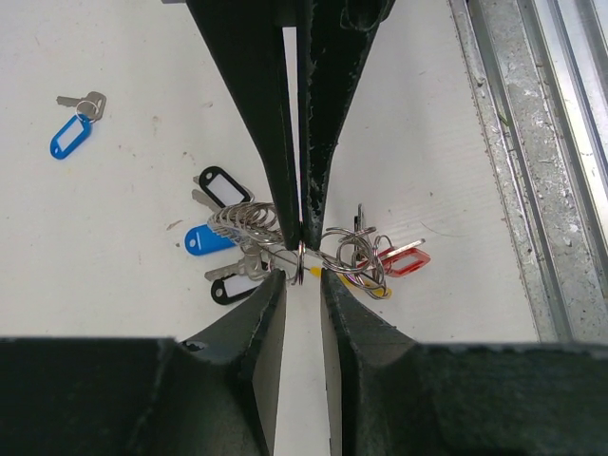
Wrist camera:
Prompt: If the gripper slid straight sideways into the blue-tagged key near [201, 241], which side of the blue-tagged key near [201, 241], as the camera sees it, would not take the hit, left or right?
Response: Left

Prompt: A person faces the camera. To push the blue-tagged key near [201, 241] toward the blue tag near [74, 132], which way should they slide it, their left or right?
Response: Right

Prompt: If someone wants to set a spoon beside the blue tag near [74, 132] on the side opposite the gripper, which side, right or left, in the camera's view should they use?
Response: Left

